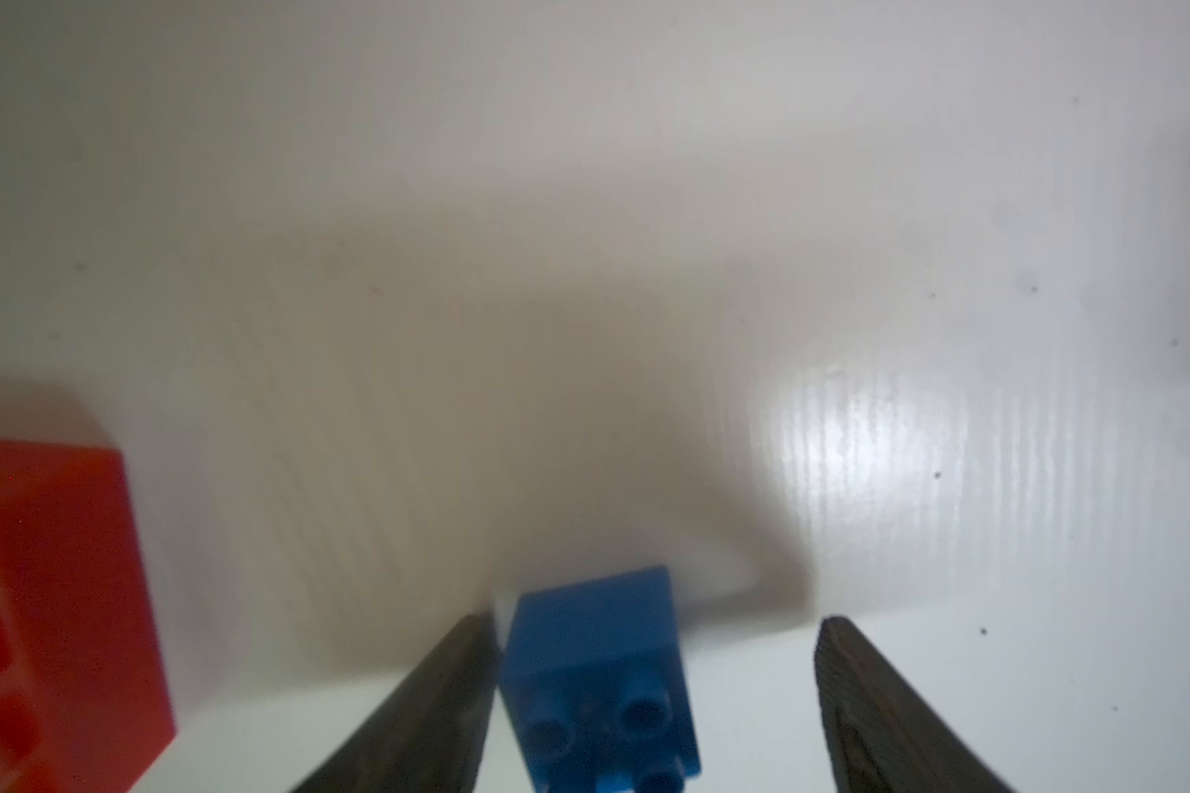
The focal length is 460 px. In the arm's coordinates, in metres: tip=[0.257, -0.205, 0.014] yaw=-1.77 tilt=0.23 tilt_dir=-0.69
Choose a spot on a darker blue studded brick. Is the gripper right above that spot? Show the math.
Darker blue studded brick: at (591, 680)
Spot straight below the gripper: (655, 639)
Gap right in the picture ≈ -0.013 m
Gap up in the picture ≈ 0.009 m (measured parallel to the ground, though from here the point appears below the landing spot)
Picture right, in the arm's axes = (cos(yaw), sin(yaw)) = (cos(-1.77), sin(-1.77)) = (-0.198, -0.980)
Picture up, in the arm's axes = (-sin(yaw), cos(yaw)) = (0.980, -0.198)
Move = gap right * picture right + gap up * picture up = -0.013 * (-0.198, -0.980) + 0.009 * (0.980, -0.198) = (0.011, 0.011) m
Goal = tip + move = (0.257, -0.205) + (0.011, 0.011) = (0.268, -0.194) m
Distance to move = sqrt(0.011^2 + 0.011^2) = 0.016 m
Lined up (within 0.02 m)? 0.016 < 0.02, so yes
